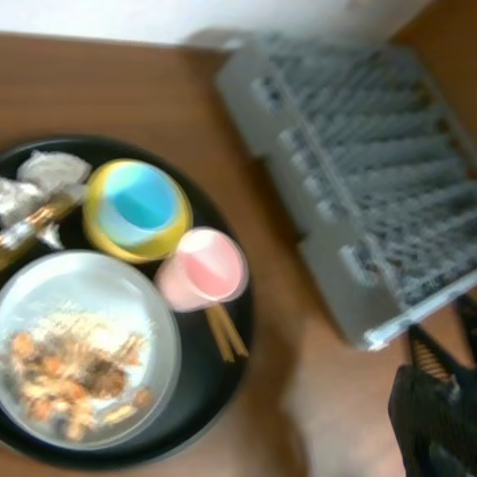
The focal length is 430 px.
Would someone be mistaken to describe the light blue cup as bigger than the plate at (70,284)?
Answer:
yes
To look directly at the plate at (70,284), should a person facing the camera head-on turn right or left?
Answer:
right
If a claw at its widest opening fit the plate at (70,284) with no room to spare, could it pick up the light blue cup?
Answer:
yes
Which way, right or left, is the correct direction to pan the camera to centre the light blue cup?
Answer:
left
